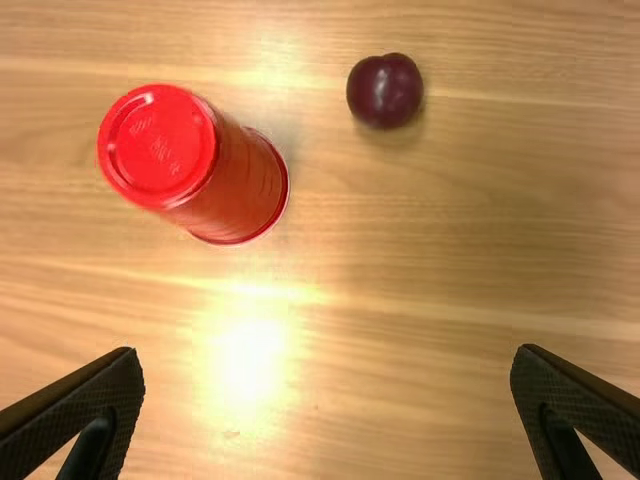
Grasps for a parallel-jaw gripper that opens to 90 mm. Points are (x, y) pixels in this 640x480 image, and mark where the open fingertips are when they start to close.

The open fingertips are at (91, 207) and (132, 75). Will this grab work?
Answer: No

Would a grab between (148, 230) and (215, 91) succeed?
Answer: Yes

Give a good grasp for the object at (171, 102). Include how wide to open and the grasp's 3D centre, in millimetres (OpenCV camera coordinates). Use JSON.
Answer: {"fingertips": [[158, 233], [236, 100]], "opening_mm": 87, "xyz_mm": [-71, -40, 220]}

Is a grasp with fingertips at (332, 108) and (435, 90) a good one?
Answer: Yes

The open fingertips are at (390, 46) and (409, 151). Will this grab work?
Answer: Yes

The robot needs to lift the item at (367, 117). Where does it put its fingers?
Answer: [[331, 91], [433, 110]]

